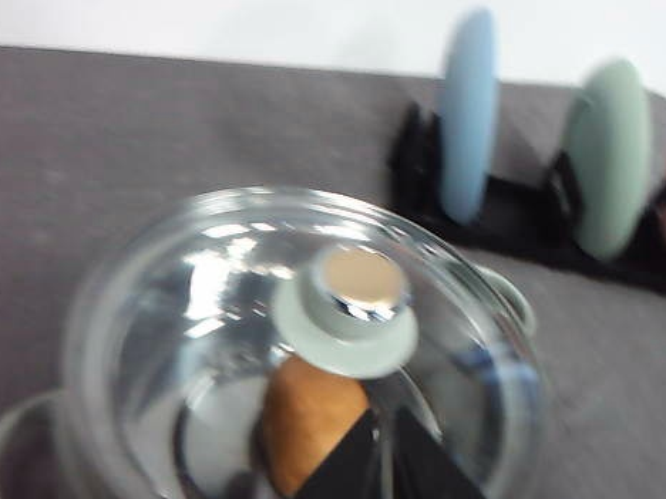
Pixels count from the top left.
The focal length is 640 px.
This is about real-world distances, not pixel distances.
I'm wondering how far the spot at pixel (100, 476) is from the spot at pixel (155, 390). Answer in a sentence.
The estimated distance from the spot at pixel (100, 476) to the spot at pixel (155, 390) is 5.3 inches.
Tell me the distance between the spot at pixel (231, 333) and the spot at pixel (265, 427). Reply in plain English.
Straight-line distance, the spot at pixel (231, 333) to the spot at pixel (265, 427): 3.2 inches.
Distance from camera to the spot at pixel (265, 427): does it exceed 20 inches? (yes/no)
no
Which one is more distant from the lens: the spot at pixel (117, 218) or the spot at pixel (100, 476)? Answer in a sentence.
Between the spot at pixel (117, 218) and the spot at pixel (100, 476), the greater distance from the camera belongs to the spot at pixel (117, 218).
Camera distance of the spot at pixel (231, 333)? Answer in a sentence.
The spot at pixel (231, 333) has a depth from the camera of 17.1 inches.
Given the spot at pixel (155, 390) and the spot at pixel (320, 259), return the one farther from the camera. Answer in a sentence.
Of the spot at pixel (155, 390) and the spot at pixel (320, 259), the more remote from the camera is the spot at pixel (155, 390).
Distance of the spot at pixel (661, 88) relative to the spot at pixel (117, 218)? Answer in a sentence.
The 3D distance between the spot at pixel (117, 218) and the spot at pixel (661, 88) comes to 37.6 inches.
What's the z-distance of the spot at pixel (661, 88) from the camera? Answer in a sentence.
Measured from the camera, the spot at pixel (661, 88) is 43.2 inches away.
